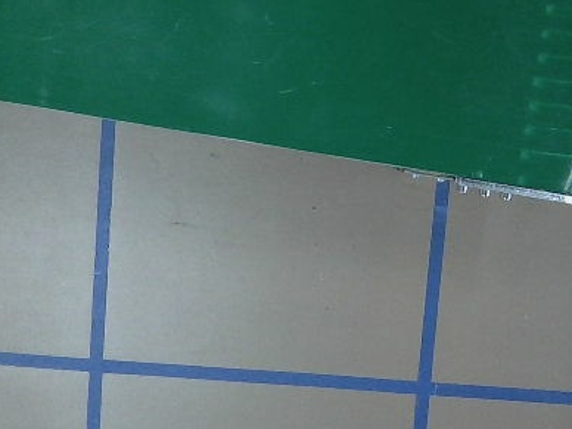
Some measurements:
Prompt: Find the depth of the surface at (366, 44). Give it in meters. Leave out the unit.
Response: 0.414

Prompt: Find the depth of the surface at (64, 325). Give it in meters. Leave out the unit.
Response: 0.526

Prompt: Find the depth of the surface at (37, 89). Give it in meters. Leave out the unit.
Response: 0.433

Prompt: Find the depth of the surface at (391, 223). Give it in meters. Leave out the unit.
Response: 0.494

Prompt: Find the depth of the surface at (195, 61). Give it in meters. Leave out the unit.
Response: 0.424

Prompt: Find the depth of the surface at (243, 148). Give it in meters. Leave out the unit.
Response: 0.497

